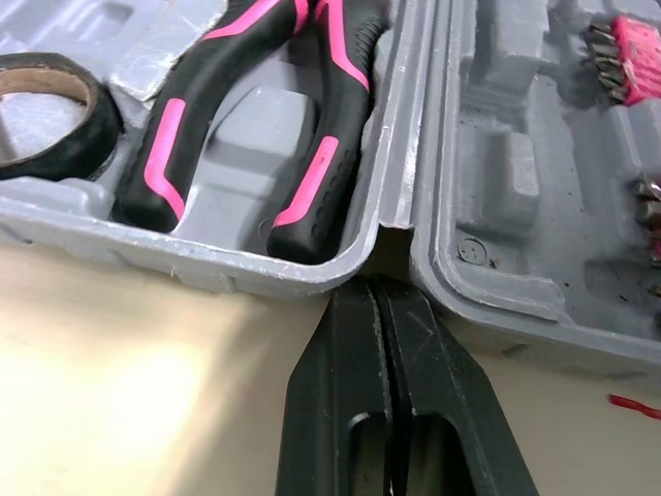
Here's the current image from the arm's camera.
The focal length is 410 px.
Does the spot at <240, 43> lie farther from the camera than the spot at <447, 377>?
(A) No (B) Yes

(B)

quick q: the spot at <96, 336> farther from cam than the spot at <503, 158>?
(A) Yes (B) No

(B)

What's the camera depth reading for the spot at <227, 17>?
(A) 11.6 centimeters (B) 7.6 centimeters

(A)

